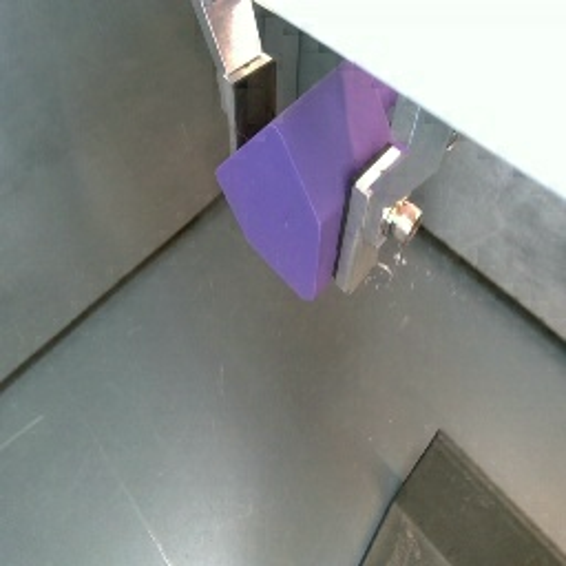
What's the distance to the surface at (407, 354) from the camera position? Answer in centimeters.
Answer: 24.1 centimeters
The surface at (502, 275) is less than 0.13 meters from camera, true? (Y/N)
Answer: N
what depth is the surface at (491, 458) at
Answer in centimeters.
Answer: 21.3 centimeters
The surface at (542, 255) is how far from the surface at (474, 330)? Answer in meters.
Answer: 0.061 meters
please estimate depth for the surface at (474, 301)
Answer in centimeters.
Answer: 26.3 centimeters
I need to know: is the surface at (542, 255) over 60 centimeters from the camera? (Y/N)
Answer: N
